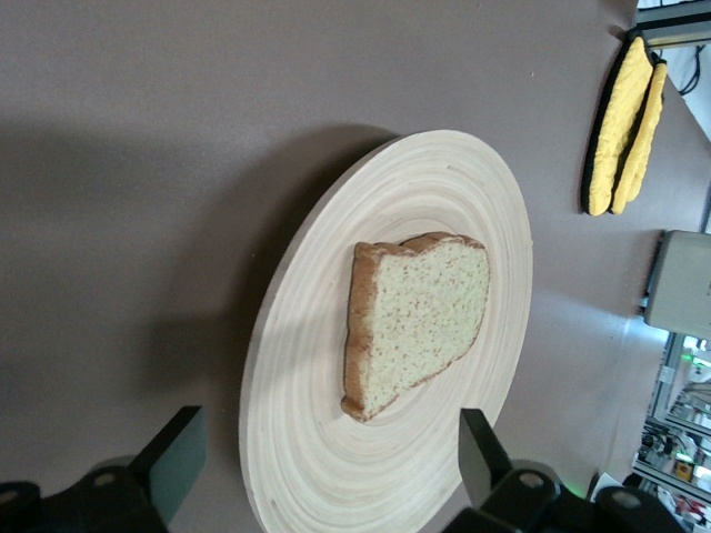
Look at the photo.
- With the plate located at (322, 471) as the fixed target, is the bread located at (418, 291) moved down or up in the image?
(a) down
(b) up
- a
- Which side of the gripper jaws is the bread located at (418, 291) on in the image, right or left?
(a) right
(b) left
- a
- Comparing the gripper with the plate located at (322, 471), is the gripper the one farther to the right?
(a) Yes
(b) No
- a
